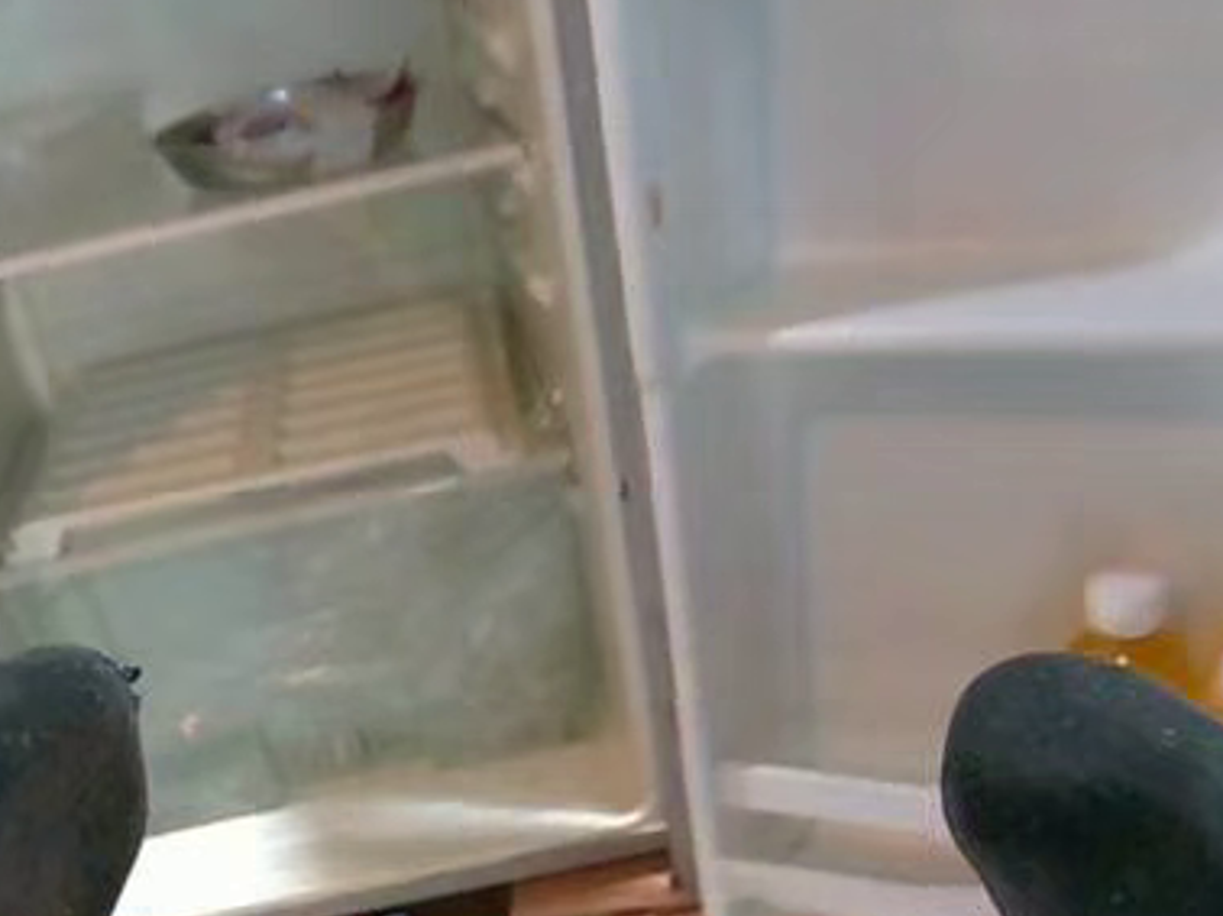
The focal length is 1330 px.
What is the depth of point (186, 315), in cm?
95.4
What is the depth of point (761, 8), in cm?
48.0
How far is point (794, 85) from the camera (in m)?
0.496
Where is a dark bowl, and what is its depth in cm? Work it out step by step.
Location: (279, 124)
Edges: (169, 166), (414, 104)
Size in pixels = √((414 − 169)² + (166 − 104)²) = 253 px
True size ≈ 13.6 cm
Distance = focal length × true size ÷ size in pixels = 1330 × 13.6 ÷ 253 = 71.5 cm
